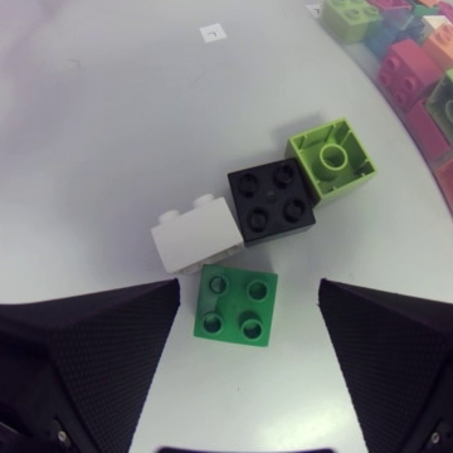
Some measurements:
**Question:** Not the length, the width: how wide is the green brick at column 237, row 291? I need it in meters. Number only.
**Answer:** 0.03

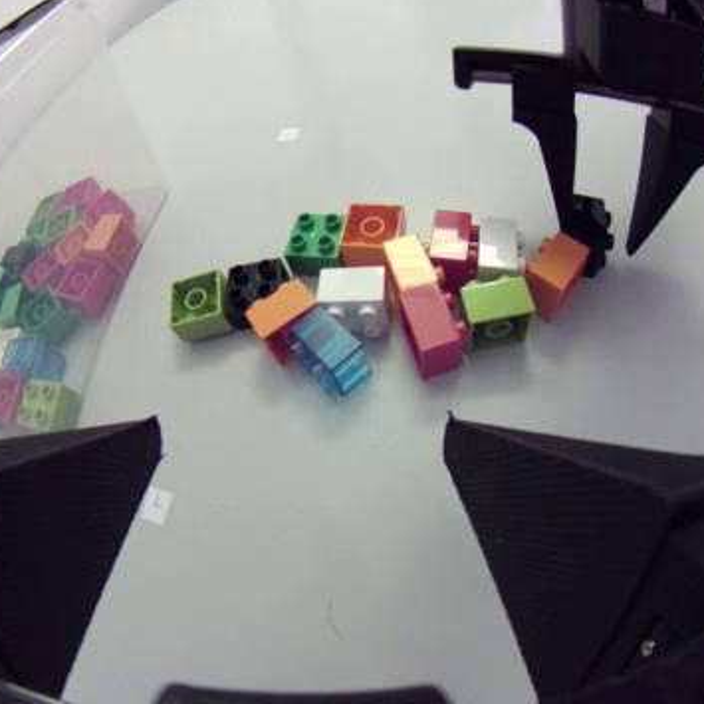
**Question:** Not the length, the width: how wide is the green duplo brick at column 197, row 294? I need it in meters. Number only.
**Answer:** 0.03

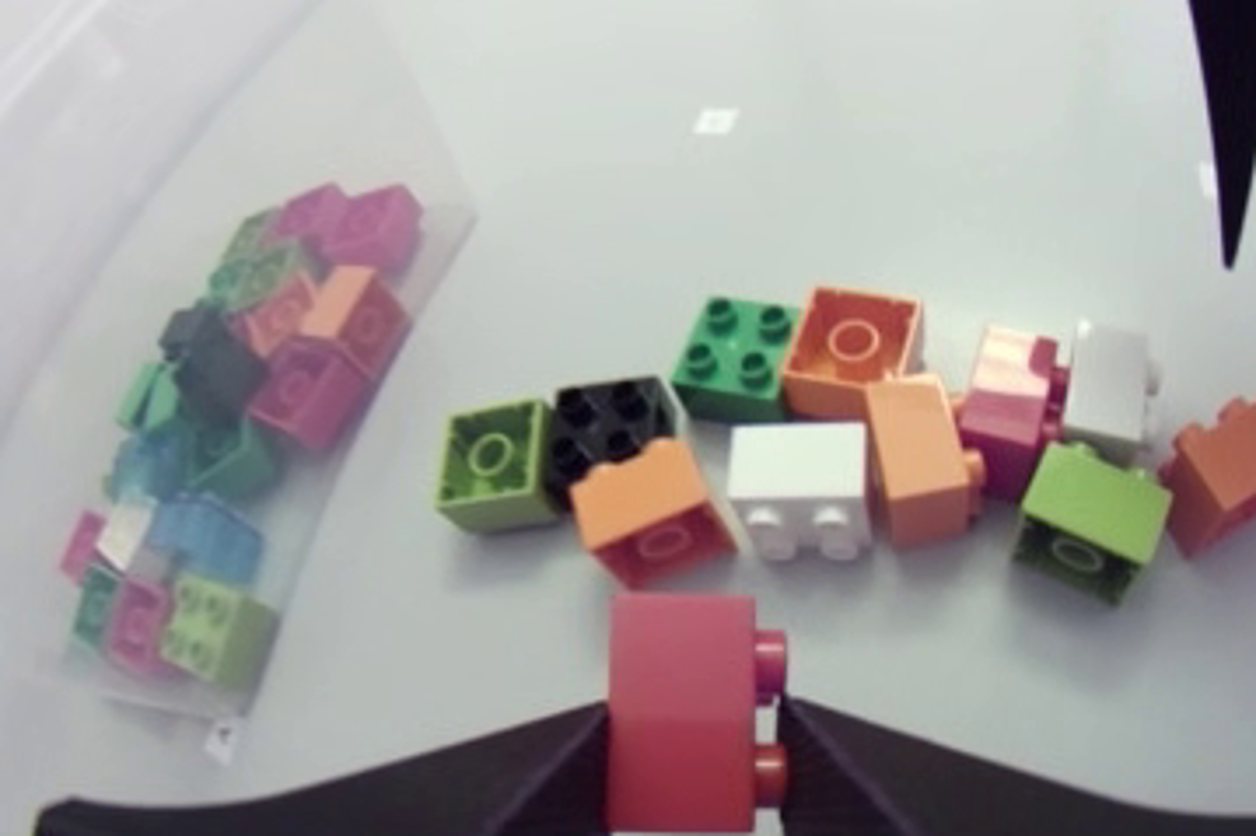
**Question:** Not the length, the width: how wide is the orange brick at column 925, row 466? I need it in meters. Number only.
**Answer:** 0.02

